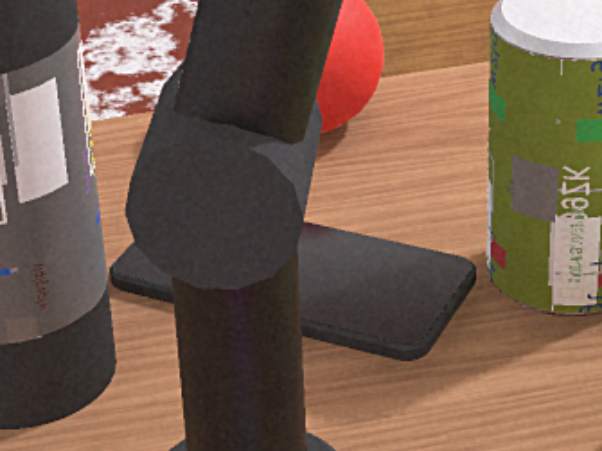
From this vantage point, how far off is the can near (574, 142)? -> Close to 28.1 inches.
Guess how far point (566, 63) is from the lens. -> 27.4 inches, roughly.
Q: distance between point (601, 70) and the can near (574, 142)? -> About 1.2 inches.
How far back from the lens is point (432, 286)? -> Roughly 30.2 inches from the viewpoint.
Which one's further back, point (324, 94) or point (601, 70)? -> My answer is point (324, 94).
Which one is deeper in the image, point (243, 270) or point (459, 185)? -> It's point (459, 185).
